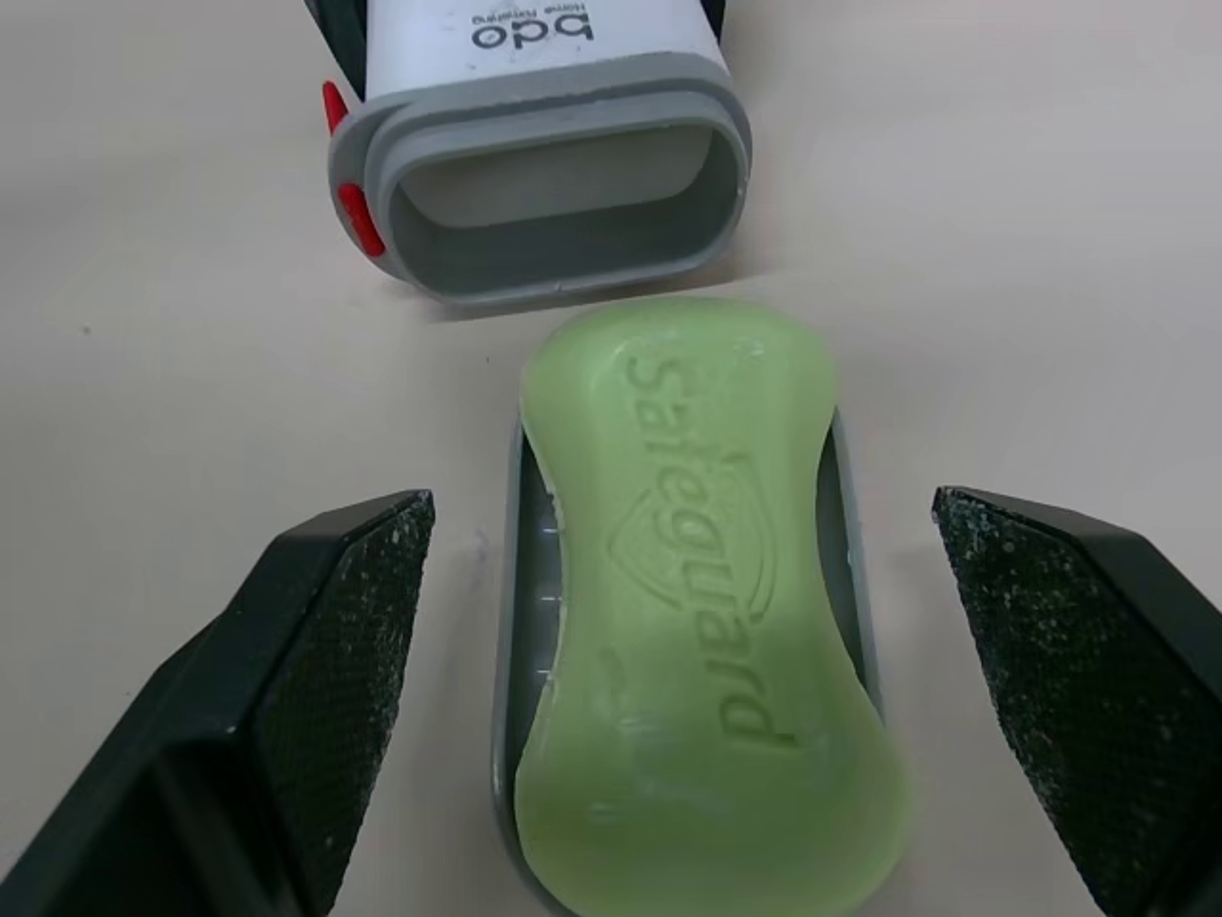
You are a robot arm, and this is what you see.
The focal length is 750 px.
the grey lid at pixel (405,134) width across - 0.036 m
estimated depth of the green soap bar - 0.081 m
the grey lid at pixel (405,134) size along longest axis - 0.066 m
